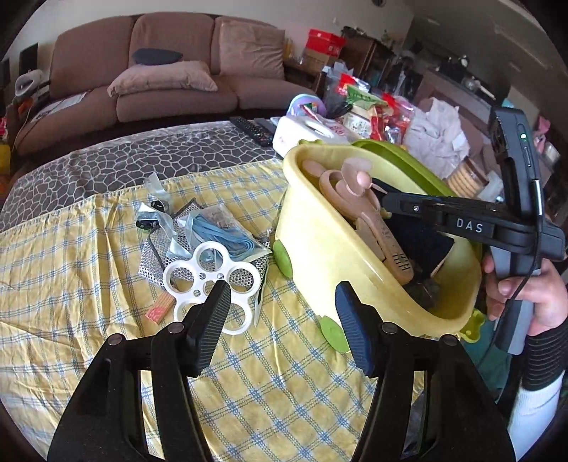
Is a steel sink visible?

Nope.

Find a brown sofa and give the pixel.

(153, 78)

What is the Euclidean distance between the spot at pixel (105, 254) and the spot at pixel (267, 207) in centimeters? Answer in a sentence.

My estimate is 28.3 cm.

